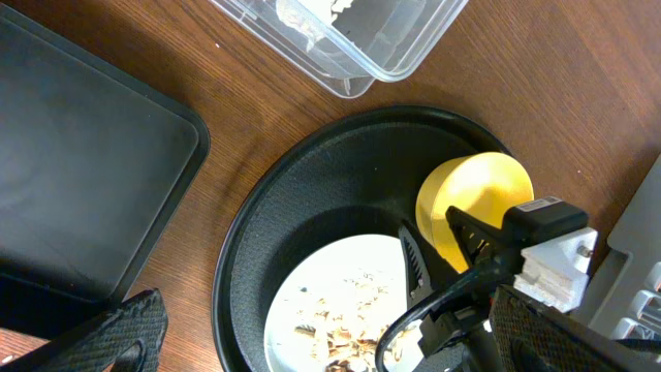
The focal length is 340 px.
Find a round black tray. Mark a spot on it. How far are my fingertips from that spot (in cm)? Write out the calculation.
Where the fingertips would meet: pixel (328, 305), depth ~ 9.5 cm
Round black tray: pixel (336, 192), depth ~ 31.9 cm
Forward = object depth - fingertip depth = 31.9 - 9.5 = 22.4 cm
Right of the fingertips ~ 0.5 cm
Down from the fingertips ~ -2.8 cm
Straight-line distance = sqrt(forward**2 + right**2 + down**2) = sqrt(22.4**2 + 0.5**2 + (-2.8)**2) = 22.6 cm
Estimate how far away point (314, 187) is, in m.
0.311
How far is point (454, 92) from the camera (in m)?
0.343
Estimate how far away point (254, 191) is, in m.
0.289
